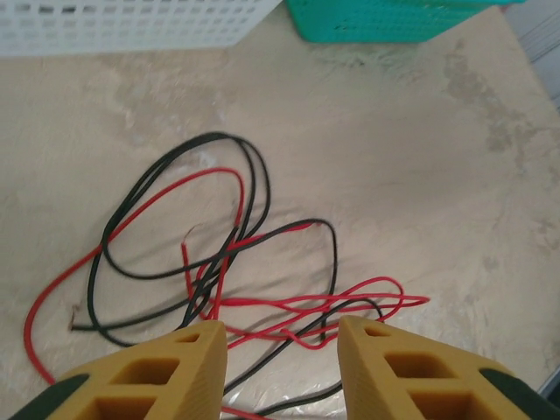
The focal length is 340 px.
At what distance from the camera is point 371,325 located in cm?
8.4

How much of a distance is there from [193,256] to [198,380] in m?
0.173

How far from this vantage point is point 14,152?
8.19 inches

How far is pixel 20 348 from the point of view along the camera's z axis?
18.1 cm

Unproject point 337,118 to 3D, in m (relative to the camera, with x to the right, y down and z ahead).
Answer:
(0.059, -0.086, 0.328)

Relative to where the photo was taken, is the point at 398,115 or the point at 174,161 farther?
the point at 398,115

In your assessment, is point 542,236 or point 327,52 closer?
point 327,52

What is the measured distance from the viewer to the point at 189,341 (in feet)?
0.257

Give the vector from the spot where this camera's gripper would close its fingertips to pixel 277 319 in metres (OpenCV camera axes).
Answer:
(0.000, 0.046, 0.150)

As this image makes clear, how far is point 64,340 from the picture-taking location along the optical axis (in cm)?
19.0

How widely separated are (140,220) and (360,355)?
19.1 cm

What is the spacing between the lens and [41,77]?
8.98 inches

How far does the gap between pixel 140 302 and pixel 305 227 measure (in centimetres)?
13.2

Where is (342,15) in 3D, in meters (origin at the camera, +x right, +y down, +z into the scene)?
(0.057, -0.168, 0.294)

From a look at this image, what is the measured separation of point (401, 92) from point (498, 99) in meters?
0.187

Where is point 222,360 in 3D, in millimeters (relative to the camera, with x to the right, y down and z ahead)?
(-14, 40, 90)

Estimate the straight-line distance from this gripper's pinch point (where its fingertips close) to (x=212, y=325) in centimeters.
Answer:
1.9

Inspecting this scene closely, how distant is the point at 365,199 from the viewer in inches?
12.27

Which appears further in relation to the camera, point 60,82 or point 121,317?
point 60,82

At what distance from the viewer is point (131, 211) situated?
8.88 inches

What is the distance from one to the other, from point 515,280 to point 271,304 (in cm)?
28.9

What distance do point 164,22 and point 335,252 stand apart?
204mm

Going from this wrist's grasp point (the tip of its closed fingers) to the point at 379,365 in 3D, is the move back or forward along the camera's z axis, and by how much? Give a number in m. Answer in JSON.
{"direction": "back", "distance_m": 0.028}

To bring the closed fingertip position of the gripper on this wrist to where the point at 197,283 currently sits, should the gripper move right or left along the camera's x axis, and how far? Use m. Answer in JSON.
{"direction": "left", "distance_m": 0.053}

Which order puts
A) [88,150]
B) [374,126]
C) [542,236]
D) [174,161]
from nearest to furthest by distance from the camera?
1. [88,150]
2. [174,161]
3. [374,126]
4. [542,236]

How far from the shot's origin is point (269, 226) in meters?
0.264

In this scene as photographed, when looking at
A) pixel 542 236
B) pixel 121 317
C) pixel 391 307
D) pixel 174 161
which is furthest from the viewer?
pixel 542 236
